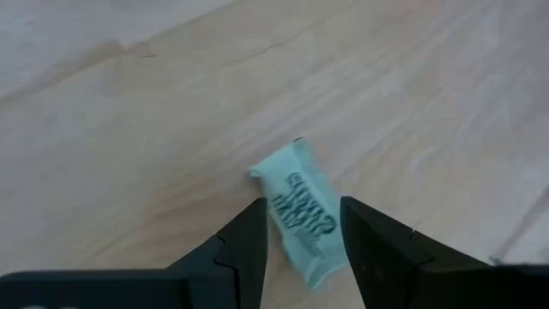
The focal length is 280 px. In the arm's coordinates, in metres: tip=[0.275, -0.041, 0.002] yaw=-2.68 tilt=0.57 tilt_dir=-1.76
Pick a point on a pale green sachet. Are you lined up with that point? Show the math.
Pale green sachet: at (299, 214)
Going straight down, the gripper lands at: (290, 203)
Offset right in the image ≈ 0.004 m
Offset up in the image ≈ -0.004 m
Image right, in the arm's axes = (cos(yaw), sin(yaw)) = (cos(-2.68), sin(-2.68)) = (-0.895, -0.445)
Image up, in the arm's axes = (-sin(yaw), cos(yaw)) = (0.445, -0.895)
Move = offset right × image right + offset up × image up = 0.004 × (-0.895, -0.445) + (-0.004) × (0.445, -0.895) = (-0.005, 0.002) m
New position = tip + move = (0.275, -0.041) + (-0.005, 0.002) = (0.270, -0.039) m
Length of the move = √((-0.005)² + 0.002²) = 0.005 m
Lined up (within 0.02 m)? 0.005 < 0.02, so yes
